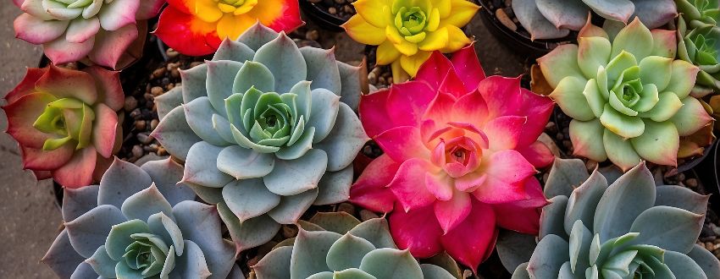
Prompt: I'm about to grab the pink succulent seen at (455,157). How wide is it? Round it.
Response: Roughly 11 centimeters

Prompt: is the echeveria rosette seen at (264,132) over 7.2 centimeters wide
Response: Yes

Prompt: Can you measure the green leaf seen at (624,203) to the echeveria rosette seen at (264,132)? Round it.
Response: Roughly 20 centimeters

